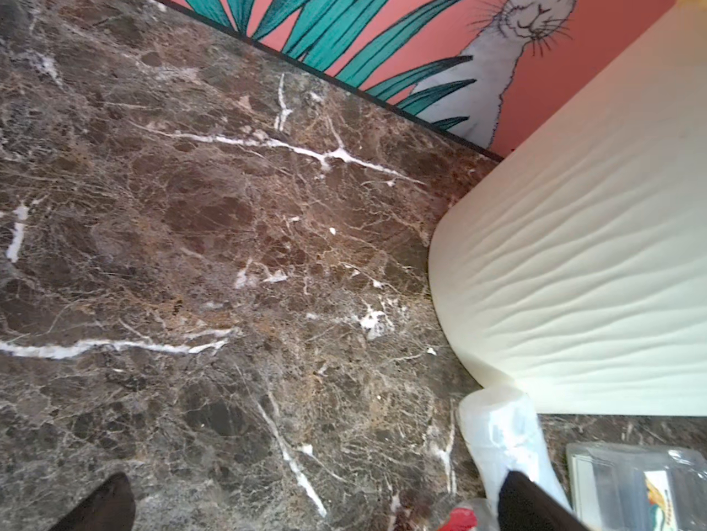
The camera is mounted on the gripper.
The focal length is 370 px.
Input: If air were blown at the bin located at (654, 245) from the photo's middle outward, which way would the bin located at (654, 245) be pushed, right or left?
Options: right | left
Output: right
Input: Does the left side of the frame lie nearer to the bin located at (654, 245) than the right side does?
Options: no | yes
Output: no
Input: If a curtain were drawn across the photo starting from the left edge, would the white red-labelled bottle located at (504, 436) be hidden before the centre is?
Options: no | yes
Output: no
